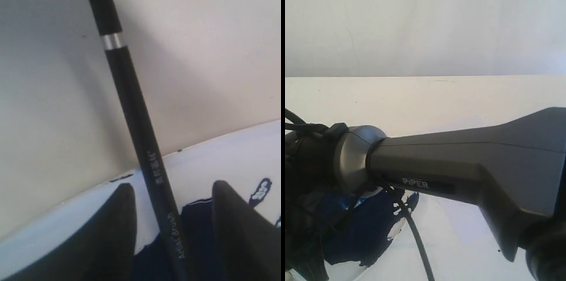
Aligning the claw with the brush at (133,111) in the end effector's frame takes 1.6 centimetres to the left and 3.6 centimetres up.
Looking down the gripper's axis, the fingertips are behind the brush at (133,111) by 2.1 centimetres.
